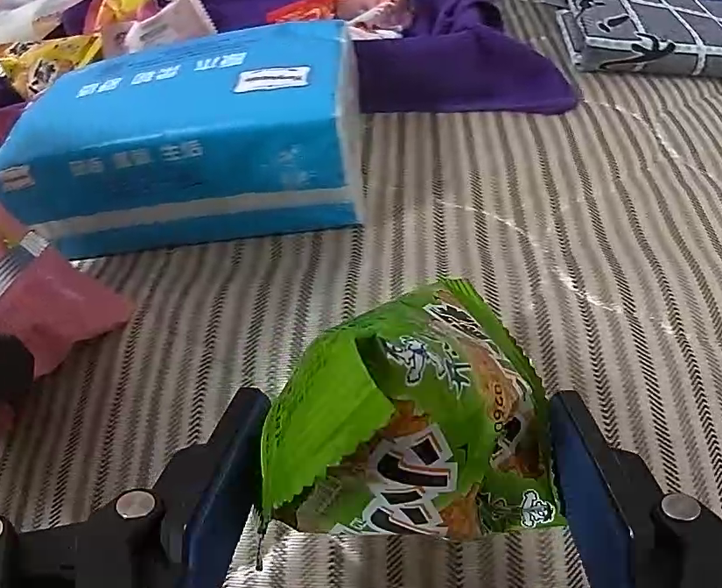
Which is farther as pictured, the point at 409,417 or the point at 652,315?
the point at 652,315

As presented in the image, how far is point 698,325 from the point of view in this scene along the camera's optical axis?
0.160 metres

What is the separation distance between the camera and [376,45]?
0.766ft

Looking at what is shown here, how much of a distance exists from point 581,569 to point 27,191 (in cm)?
23.5

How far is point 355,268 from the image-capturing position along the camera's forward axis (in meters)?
0.197

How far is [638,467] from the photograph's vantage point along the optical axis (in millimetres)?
82

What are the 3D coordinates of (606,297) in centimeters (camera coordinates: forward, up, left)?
(17.2, -0.2, -8.4)

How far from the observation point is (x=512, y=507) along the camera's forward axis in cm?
10.2

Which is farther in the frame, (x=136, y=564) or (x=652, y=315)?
(x=652, y=315)

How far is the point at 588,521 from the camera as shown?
0.271ft

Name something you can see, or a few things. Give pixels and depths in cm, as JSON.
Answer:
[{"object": "pink bag", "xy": [48, 297], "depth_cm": 16.8}, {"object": "green snack bag", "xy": [424, 411], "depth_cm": 9.1}]

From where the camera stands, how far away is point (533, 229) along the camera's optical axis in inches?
7.85

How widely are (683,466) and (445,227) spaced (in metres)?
0.123

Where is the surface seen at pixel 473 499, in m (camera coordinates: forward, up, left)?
(0.099, -0.041, -0.021)

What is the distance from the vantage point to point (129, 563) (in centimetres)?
6.6

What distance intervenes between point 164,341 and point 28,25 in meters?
0.450

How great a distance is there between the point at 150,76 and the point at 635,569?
223 mm

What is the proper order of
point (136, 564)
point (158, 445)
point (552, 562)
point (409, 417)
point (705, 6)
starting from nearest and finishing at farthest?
point (136, 564), point (409, 417), point (552, 562), point (158, 445), point (705, 6)
